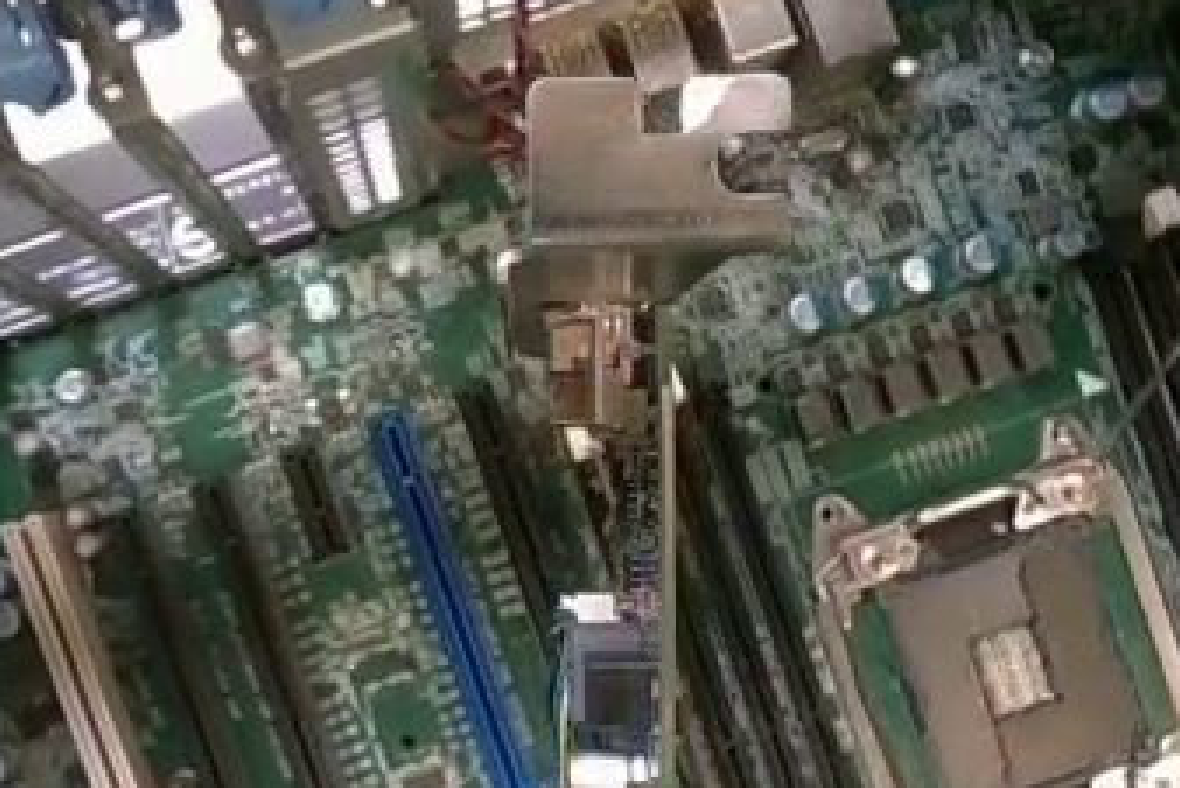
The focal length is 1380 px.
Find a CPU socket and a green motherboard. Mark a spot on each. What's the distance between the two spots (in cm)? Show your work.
CPU socket: at (996, 625), depth ≈ 31.0 cm
Green motherboard: at (894, 362), depth ≈ 30.8 cm
Difference in the image plane ≈ 6.3 cm
Depth difference = 31.0 − 30.8 = 0.2 cm
Distance = √(difference in the image plane² + depth difference²) = √(6.3² + 0.2²) = 6.3 cm
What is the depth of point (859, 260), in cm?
30.9
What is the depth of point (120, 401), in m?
0.309
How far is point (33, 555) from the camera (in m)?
0.296
